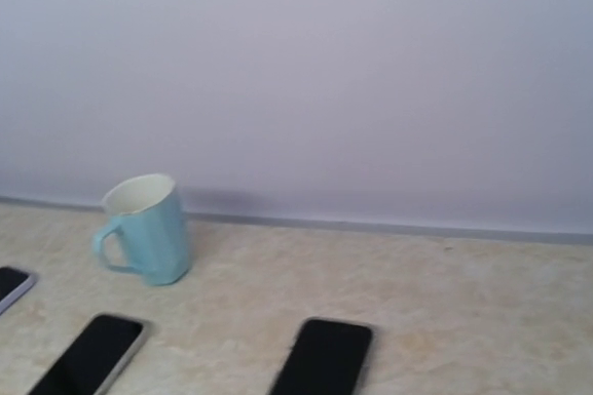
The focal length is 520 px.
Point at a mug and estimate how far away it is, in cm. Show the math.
Pixel: (155, 237)
Endpoints: (129, 178), (147, 284)
Size in the image = √((147 - 129)² + (284 - 178)²) = 108 px
True size ≈ 12.3 cm
Depth = focal length · true size / size in the image = 520 · 12.3 / 108 = 59.2 cm
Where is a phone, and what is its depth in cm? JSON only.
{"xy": [318, 383], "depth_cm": 43.6}
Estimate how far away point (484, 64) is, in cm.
53.3
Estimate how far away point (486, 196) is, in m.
0.611
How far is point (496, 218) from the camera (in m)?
0.621
